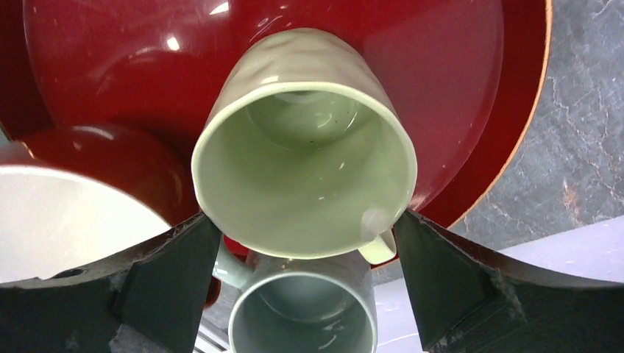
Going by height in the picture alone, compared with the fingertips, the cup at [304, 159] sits higher.
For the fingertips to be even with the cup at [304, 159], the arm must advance 4.5 cm.
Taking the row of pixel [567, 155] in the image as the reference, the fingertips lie below it.
